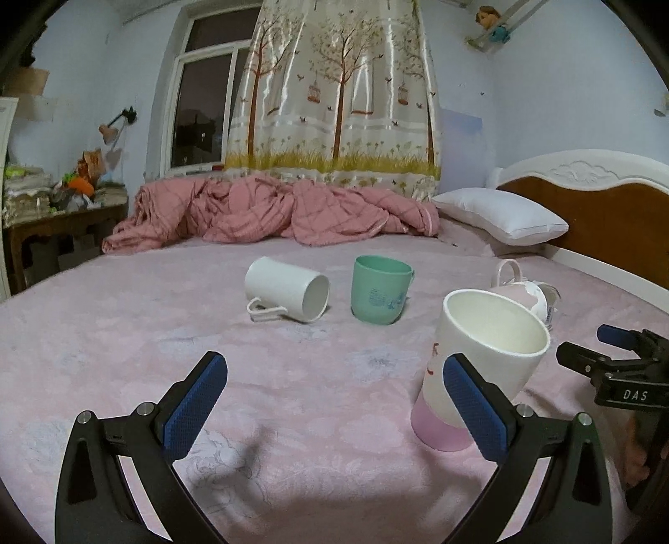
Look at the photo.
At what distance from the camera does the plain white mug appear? Approximately 345 mm
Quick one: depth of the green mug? Approximately 352 mm
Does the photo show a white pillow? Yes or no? Yes
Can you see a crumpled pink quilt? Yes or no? Yes
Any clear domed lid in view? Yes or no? No
